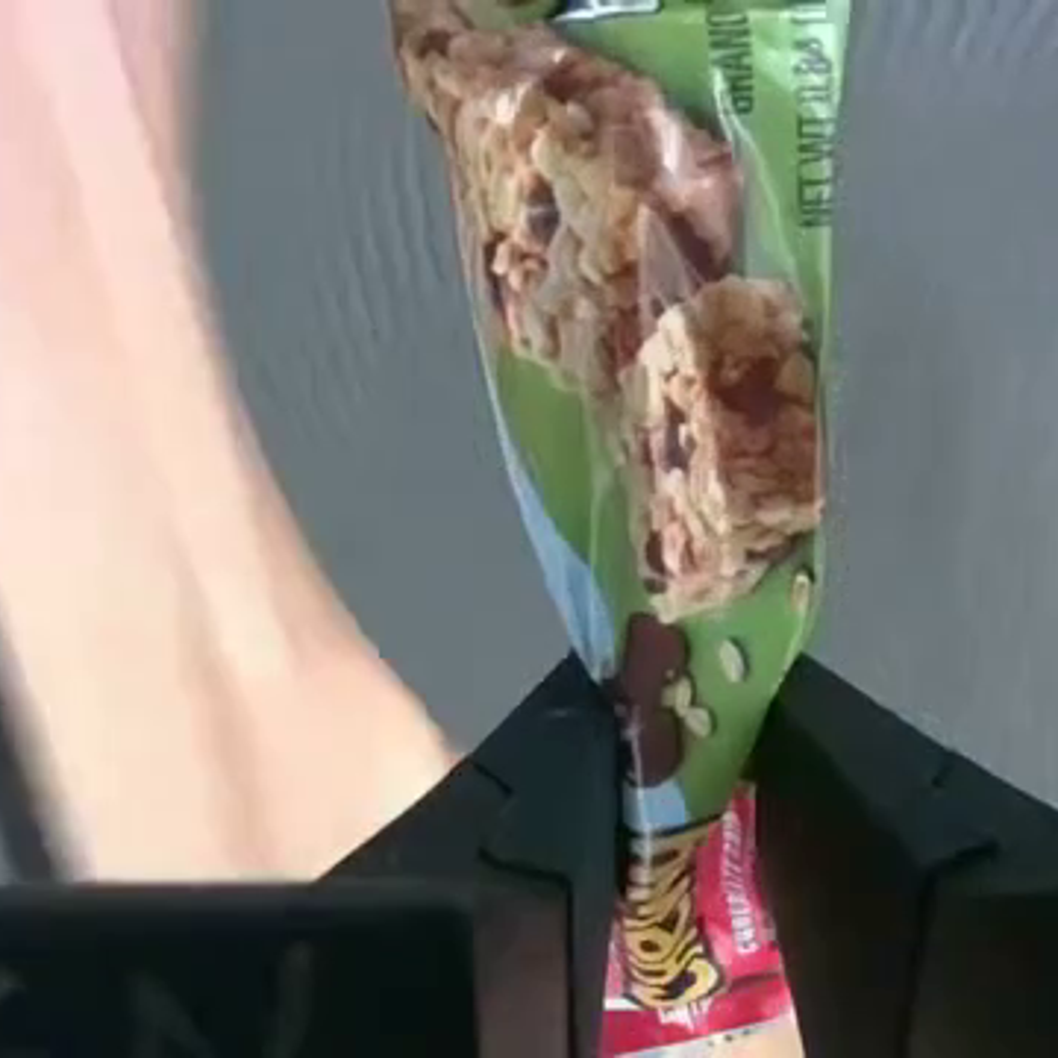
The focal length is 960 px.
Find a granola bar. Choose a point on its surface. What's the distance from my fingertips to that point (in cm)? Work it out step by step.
Where the fingertips would meet: pixel (702, 691), depth: about 10.9 cm
Granola bar: pixel (721, 377), depth: about 7.6 cm
Ahead = object depth - fingertip depth = 7.6 - 10.9 = -3.3 cm
Right of the fingertips: about -0.2 cm
Down from the fingertips: about -3.0 cm
Total distance = sqrt(ahead^2 + right^2 + down^2) = sqrt((-3.3)^2 + (-0.2)^2 + (-3.0)^2) = 4.5 cm
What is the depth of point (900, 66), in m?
0.175
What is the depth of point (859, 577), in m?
0.195
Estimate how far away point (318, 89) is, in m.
0.189
